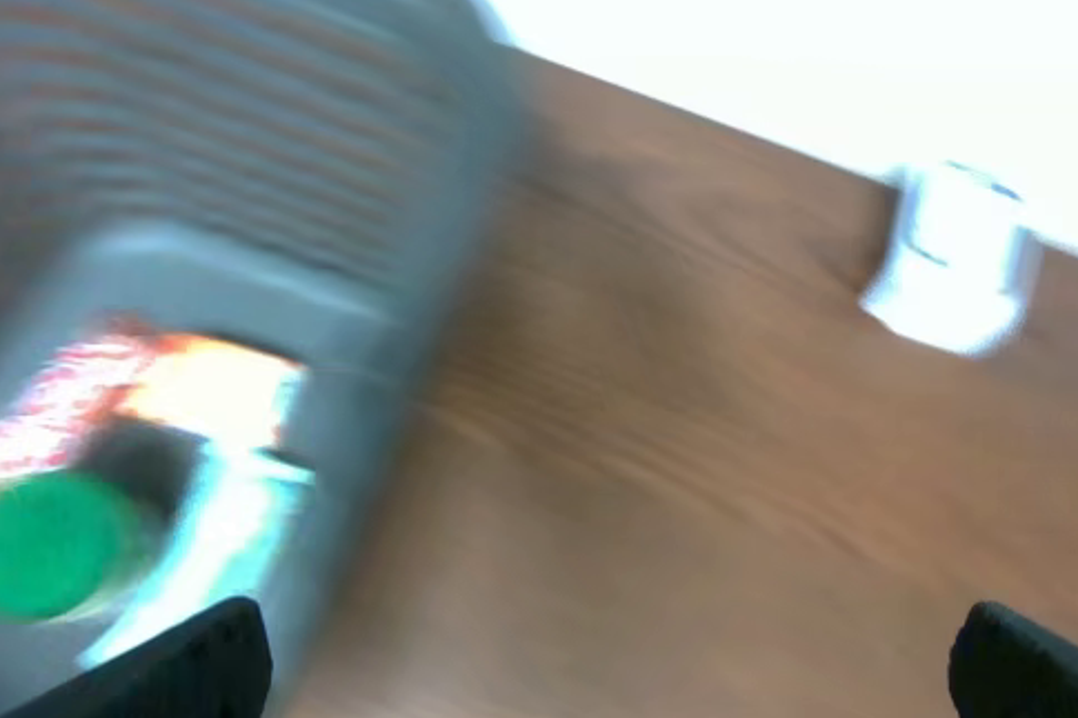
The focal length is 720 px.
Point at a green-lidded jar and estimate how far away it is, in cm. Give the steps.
Pixel: (54, 543)
Edges: (43, 474), (60, 615)
Size in pixels = sqrt((60 - 43)^2 + (615 - 474)^2) = 142 px
Physical size ≈ 6.5 cm
Distance = focal length * physical size / size in pixels = 720 * 6.5 / 142 = 33.0 cm
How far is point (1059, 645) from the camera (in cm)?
8.0
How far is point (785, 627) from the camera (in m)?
0.49
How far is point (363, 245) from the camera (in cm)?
45.7
